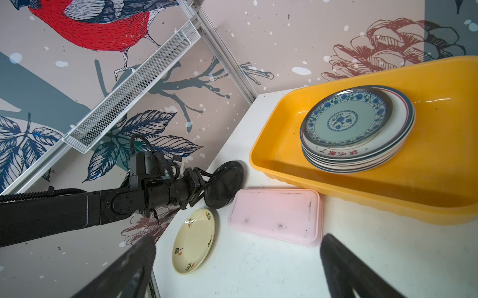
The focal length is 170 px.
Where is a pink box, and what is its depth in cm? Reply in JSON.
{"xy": [282, 214], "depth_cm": 31.6}
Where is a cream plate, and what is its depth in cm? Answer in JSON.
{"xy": [195, 238], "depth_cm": 45.6}
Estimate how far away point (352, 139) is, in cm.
29.2
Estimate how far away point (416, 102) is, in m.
0.31
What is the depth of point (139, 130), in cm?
55.9
